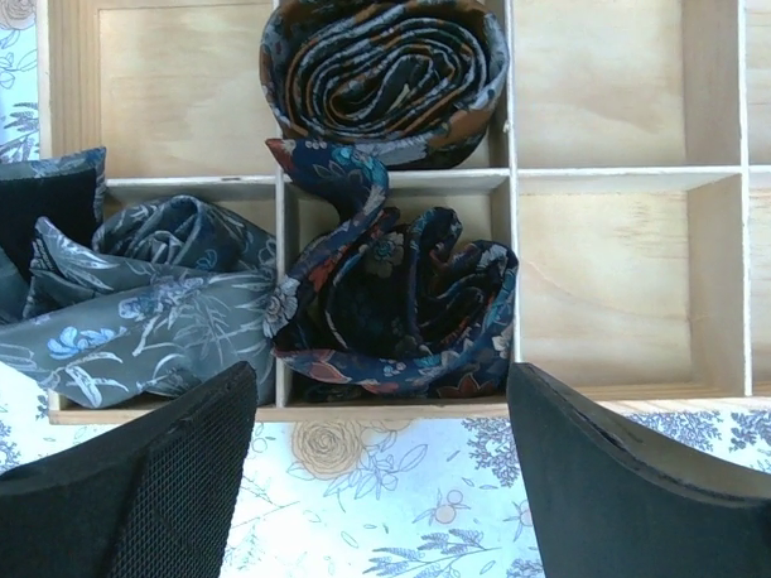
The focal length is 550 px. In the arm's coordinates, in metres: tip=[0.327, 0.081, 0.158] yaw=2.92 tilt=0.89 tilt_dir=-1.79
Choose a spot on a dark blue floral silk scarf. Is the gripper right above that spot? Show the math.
Dark blue floral silk scarf: pixel (390, 312)
Spot straight below the gripper: (387, 356)
Offset right in the picture ≈ 0.001 m
Offset up in the picture ≈ 0.018 m
Picture right, in the arm's axes = (cos(yaw), sin(yaw)) = (cos(2.92), sin(2.92)) = (-0.976, 0.220)
Picture up, in the arm's axes = (-sin(yaw), cos(yaw)) = (-0.220, -0.976)
Move = offset right · picture right + offset up · picture up = 0.001 · (-0.976, 0.220) + 0.018 · (-0.220, -0.976) = (-0.005, -0.017) m
Goal = tip + move = (0.327, 0.081) + (-0.005, -0.017) = (0.322, 0.064) m
Length of the move = √((-0.005)² + (-0.017)²) = 0.018 m
Lined up (within 0.02 m)? 0.018 < 0.02, so yes
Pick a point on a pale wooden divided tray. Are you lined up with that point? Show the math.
Pale wooden divided tray: pixel (687, 176)
Spot straight below the gripper: (387, 356)
Offset right in the picture ≈ 0.148 m
Offset up in the picture ≈ 0.084 m
Picture right, in the arm's axes = (cos(yaw), sin(yaw)) = (cos(2.92), sin(2.92)) = (-0.976, 0.220)
Picture up, in the arm's axes = (-sin(yaw), cos(yaw)) = (-0.220, -0.976)
Move = offset right · picture right + offset up · picture up = 0.148 · (-0.976, 0.220) + 0.084 · (-0.220, -0.976) = (-0.163, -0.049) m
Goal = tip + move = (0.327, 0.081) + (-0.163, -0.049) = (0.164, 0.032) m
Length of the move = √((-0.163)² + (-0.049)²) = 0.170 m
Lined up (within 0.02 m)? 0.170 ≥ 0.02, so no
